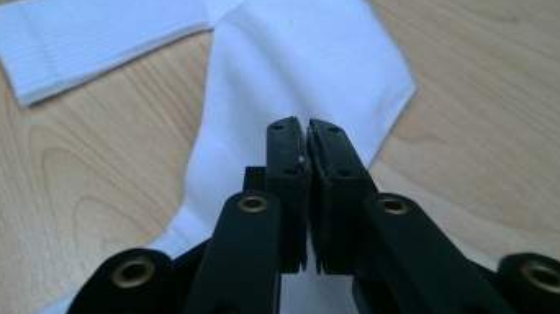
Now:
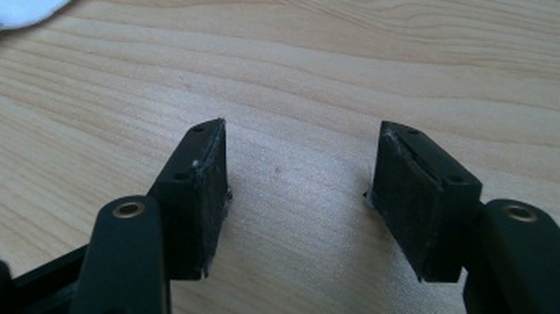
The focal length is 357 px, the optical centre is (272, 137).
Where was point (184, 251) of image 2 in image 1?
on the gripper
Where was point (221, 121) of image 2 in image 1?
on the gripper
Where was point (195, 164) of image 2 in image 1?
on the gripper
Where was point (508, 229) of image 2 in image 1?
on the gripper
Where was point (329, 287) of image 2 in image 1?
out of view
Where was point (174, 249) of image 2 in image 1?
on the gripper
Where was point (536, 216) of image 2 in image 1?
on the gripper
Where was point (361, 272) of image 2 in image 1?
out of view
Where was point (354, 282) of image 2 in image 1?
out of view
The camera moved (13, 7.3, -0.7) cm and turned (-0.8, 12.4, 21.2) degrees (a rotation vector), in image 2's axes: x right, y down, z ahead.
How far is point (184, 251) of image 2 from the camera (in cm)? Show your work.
In image 1: it moves with the camera, so can't triangulate
Estimated depth ≈ 7.0 cm
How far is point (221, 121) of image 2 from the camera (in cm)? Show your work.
In image 1: it moves with the camera, so can't triangulate
Estimated depth ≈ 9.1 cm
